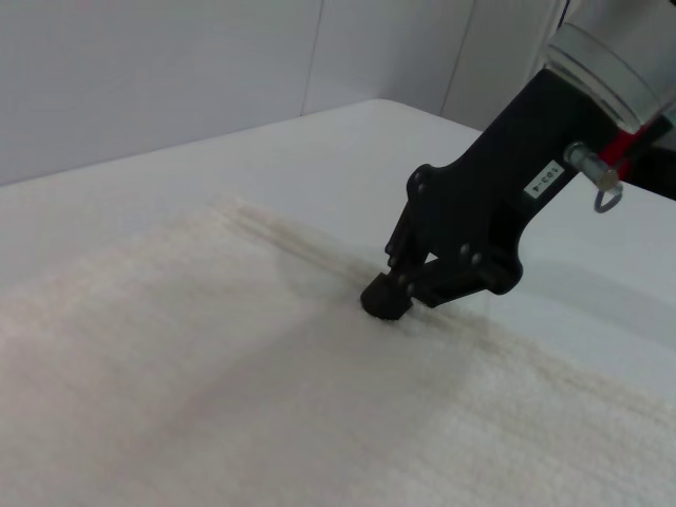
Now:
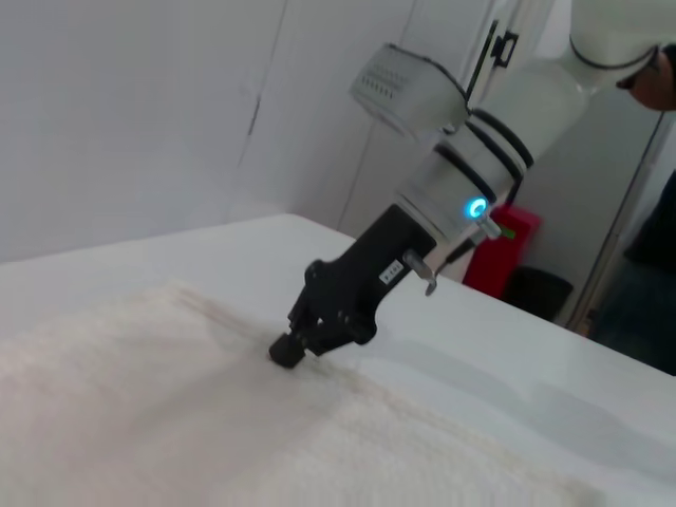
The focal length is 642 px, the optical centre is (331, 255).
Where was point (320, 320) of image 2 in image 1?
[432, 256]
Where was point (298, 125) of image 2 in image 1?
out of view
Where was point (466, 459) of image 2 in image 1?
[663, 456]
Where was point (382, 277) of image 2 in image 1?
[530, 188]
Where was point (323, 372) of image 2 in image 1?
[439, 322]
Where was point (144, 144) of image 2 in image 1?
[181, 15]
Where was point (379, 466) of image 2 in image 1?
[537, 481]
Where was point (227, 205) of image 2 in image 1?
[302, 94]
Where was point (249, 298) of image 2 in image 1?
[333, 216]
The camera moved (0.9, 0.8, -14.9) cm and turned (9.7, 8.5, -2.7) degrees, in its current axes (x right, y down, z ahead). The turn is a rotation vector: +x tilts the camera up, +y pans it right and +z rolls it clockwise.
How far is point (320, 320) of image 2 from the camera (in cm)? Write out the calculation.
In image 1: (432, 256)
Lens distortion: small
Without the rotation = (432, 256) rotated by (-9.7, -8.5, 2.7) degrees = (334, 368)
Parallax in y = 368 - 320 = 48 px
Pixels from centre = 368 - 255 = 113 px
Depth = (focal length * move down - pixels from centre * move ahead) / parallax = (642 * 0.8 - 113 * (-14.9)) / 48 = (513.6 - (-1683.7)) / 48 = 2197.3 / 48 = 45.8 cm
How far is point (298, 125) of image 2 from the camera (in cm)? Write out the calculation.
In image 1: out of view, so can't triangulate
Estimated depth: about 83.4 cm
